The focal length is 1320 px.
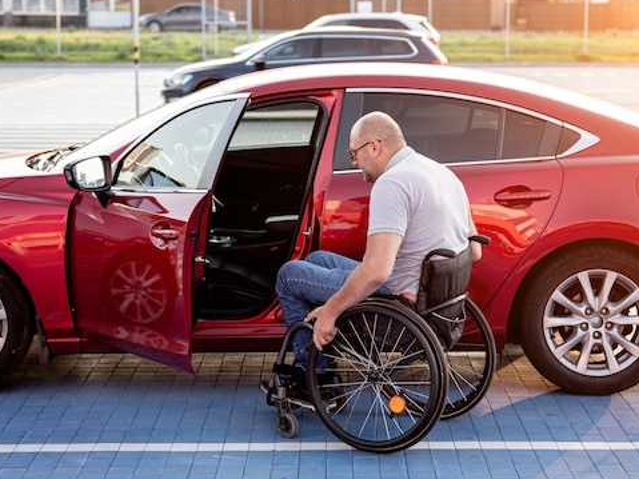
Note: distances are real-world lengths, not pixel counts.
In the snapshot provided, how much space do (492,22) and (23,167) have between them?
5632 centimetres

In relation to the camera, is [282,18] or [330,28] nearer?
[330,28]

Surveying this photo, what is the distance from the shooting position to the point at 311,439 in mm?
5776

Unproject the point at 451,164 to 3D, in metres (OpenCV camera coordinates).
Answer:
(0.64, -0.36, 6.36)

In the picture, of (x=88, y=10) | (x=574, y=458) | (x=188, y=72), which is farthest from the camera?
(x=88, y=10)

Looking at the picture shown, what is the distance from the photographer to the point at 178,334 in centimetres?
605

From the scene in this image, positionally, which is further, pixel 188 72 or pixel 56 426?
pixel 188 72

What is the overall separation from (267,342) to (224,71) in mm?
17067

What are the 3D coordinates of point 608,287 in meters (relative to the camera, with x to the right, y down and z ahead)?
(1.38, 0.23, 6.27)

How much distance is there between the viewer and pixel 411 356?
5.52m

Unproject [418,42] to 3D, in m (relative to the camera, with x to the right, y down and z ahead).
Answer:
(1.72, -3.45, 23.06)

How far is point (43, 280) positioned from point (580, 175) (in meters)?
2.59

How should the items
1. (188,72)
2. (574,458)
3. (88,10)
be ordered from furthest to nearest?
1. (88,10)
2. (188,72)
3. (574,458)

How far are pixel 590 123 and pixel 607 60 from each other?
1551 inches

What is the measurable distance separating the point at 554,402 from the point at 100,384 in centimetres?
226

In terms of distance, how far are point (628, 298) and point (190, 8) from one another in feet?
182

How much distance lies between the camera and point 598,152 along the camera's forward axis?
633cm

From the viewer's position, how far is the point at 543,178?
6.27 m

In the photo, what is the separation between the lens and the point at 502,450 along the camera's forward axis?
558 cm

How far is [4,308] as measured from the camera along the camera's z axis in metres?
6.31

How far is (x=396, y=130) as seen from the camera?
18.3 feet

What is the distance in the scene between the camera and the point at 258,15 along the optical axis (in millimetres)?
63189

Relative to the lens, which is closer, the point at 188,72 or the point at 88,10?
the point at 188,72
